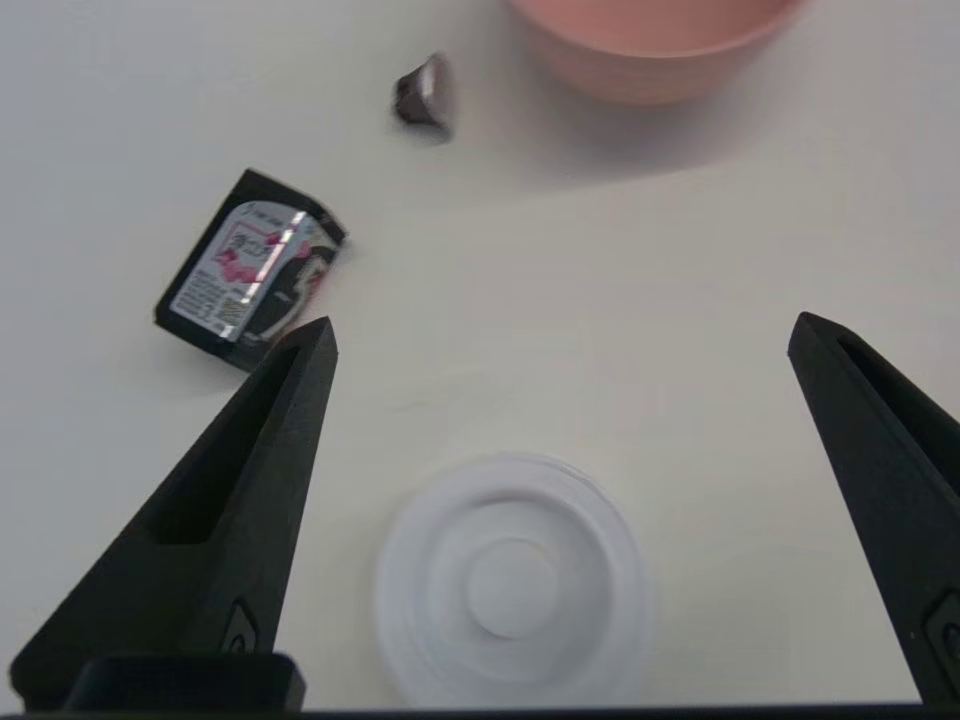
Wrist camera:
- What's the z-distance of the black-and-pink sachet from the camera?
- 273 millimetres, roughly.
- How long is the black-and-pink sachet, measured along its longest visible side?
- Somewhere around 79 millimetres.
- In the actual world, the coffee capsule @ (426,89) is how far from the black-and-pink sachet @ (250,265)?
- I get 120 millimetres.
